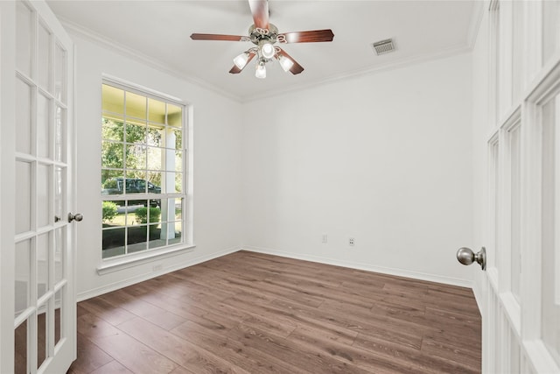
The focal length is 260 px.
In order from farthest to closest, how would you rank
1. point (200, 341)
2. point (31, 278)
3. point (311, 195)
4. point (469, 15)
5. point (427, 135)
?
point (311, 195) → point (427, 135) → point (469, 15) → point (200, 341) → point (31, 278)

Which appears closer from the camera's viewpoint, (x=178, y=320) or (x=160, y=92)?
(x=178, y=320)

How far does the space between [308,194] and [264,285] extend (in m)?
1.55

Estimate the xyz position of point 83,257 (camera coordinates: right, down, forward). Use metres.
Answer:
(-1.99, 0.72, 2.63)

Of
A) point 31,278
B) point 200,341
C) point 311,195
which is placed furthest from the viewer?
point 311,195

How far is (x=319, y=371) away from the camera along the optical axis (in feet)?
5.21

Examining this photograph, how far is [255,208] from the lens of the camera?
4555 millimetres

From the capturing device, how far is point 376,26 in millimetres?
2596

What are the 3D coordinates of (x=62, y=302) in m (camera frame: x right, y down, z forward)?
(-1.32, 0.70, 1.57)

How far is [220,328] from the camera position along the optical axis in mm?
2064

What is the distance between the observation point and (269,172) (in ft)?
14.4

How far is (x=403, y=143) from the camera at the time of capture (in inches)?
129

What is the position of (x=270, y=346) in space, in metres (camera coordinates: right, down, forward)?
(-0.07, 1.13, 1.84)

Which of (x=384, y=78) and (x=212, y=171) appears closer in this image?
(x=384, y=78)

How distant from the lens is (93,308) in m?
2.43

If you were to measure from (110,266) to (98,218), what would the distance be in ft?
1.79

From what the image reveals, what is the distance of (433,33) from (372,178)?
5.58 feet

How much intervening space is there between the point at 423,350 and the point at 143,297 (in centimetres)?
256

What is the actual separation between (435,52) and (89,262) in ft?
14.6

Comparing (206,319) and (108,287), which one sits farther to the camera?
(108,287)

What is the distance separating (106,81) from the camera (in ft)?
9.61

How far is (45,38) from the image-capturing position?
1.39 meters

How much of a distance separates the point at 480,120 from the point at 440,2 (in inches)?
42.6
